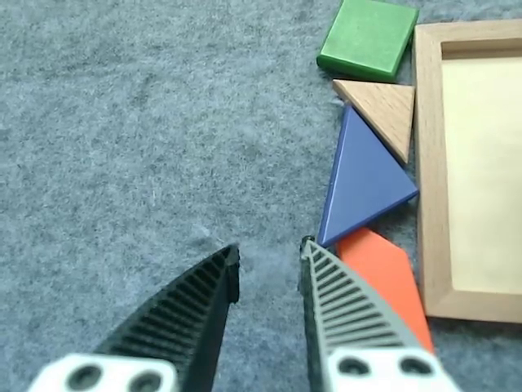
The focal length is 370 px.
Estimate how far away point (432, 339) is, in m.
0.14
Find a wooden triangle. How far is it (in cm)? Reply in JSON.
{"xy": [385, 109], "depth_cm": 15.2}
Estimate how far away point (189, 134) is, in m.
0.18
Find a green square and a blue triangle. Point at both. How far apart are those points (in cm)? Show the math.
Green square: at (369, 37), depth: about 16.1 cm
Blue triangle: at (362, 184), depth: about 14.3 cm
Offset across the image: about 6.5 cm
Depth offset = 16.1 - 14.3 = 1.8 cm
Total distance = sqrt(offset across the image^2 + depth offset^2) = sqrt(6.5^2 + 1.8^2) = 6.7 cm
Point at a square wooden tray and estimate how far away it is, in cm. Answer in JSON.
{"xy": [428, 179], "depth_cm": 14.3}
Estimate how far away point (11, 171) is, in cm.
19.5
